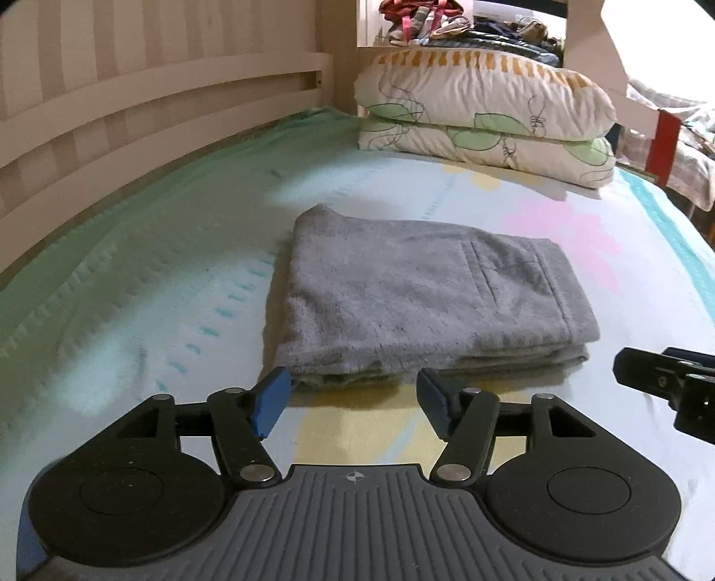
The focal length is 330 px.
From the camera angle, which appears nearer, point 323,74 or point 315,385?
point 315,385

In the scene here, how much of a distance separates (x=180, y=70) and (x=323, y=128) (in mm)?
489

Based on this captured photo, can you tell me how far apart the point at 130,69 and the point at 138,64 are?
25 millimetres

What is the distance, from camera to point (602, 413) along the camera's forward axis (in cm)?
21.9

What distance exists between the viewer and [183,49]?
543 mm

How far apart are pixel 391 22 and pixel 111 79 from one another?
152.8cm

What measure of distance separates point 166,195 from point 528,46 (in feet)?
5.297

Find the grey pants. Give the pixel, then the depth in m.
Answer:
(425, 295), 0.255 m

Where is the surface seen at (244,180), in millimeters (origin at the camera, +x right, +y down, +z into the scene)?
(-203, -241, 593)

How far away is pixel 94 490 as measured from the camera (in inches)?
1.84

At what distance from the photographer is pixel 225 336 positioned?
0.279 m

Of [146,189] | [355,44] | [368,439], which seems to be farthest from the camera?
[355,44]

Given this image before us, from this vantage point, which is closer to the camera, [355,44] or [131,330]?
[131,330]

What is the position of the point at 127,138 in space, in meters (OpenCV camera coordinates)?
(-0.459, -0.346, 0.517)

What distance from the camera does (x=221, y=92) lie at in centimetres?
69.3

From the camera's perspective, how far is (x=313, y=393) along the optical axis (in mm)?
244

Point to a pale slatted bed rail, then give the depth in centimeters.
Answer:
(112, 103), 45.1 centimeters

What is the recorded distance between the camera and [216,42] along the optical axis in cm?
61.0

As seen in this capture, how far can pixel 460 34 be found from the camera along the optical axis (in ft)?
3.775
